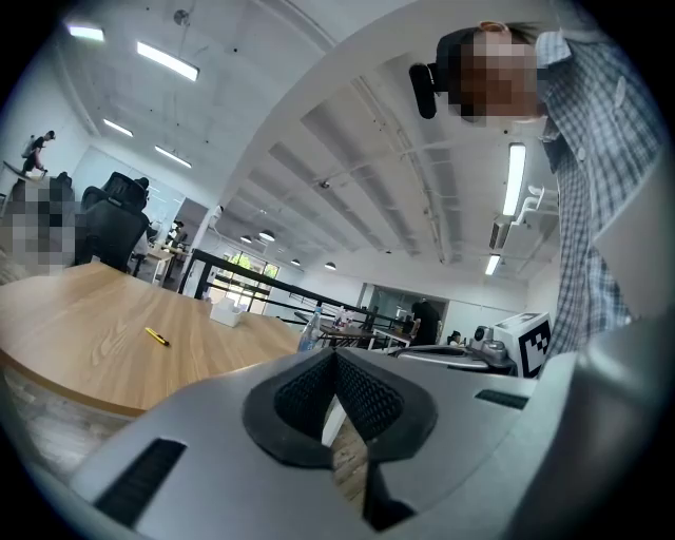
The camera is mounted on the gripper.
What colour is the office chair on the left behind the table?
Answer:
The office chair is black.
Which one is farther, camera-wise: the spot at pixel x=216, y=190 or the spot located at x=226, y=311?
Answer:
The spot at pixel x=216, y=190
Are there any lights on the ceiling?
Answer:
Yes, there are several lights on the ceiling.
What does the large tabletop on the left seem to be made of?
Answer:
It seems to be made of wood.
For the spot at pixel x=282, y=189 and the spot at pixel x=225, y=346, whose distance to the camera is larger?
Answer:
The spot at pixel x=282, y=189
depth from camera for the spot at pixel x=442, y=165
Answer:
2.02 meters
